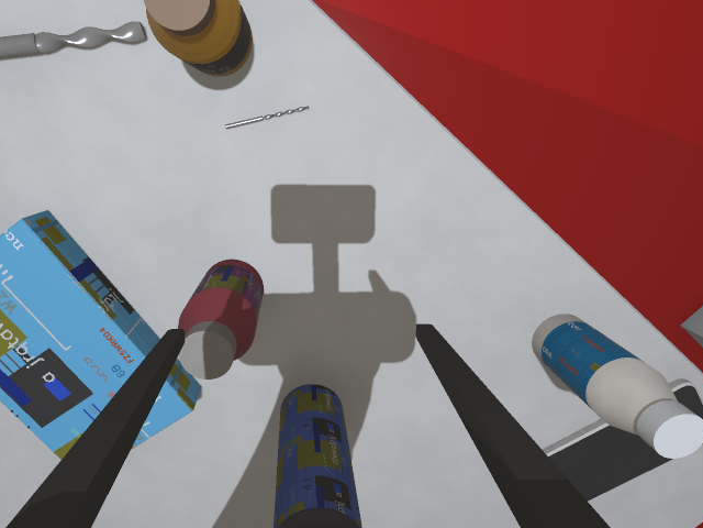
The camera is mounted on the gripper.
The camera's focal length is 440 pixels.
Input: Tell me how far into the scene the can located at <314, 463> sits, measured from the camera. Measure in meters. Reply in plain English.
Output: Depth: 0.279 m.
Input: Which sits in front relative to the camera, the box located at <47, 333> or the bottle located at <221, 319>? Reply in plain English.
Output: Should be the bottle.
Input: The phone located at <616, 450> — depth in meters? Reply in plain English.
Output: About 0.415 m from the camera.
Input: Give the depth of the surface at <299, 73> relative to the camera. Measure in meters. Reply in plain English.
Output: I'd estimate 0.298 m.
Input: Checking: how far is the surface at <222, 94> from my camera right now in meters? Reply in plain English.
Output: It's roughly 0.296 m from the lens.
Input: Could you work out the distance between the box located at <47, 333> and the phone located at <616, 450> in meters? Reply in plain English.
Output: roughly 0.478 m
